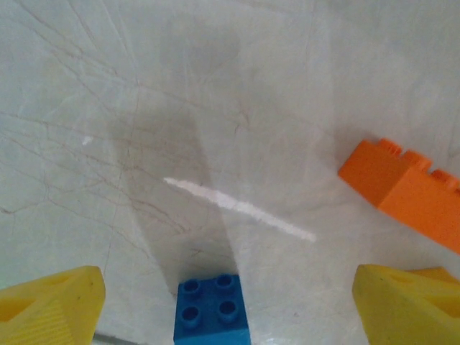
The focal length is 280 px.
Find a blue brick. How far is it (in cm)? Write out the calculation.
Position in the image: (213, 310)
Endpoints: (176, 309), (244, 309)
Span in pixels = 244 - 176 = 68 px
Actual span ~ 3.1 cm
Distance = focal length * actual span / span in pixels = 280 * 3.1 / 68 = 12.8 cm
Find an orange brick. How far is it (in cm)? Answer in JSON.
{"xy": [406, 190], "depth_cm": 9.7}
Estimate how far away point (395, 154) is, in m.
0.11
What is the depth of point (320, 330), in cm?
16.5
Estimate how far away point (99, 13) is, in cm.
9.6
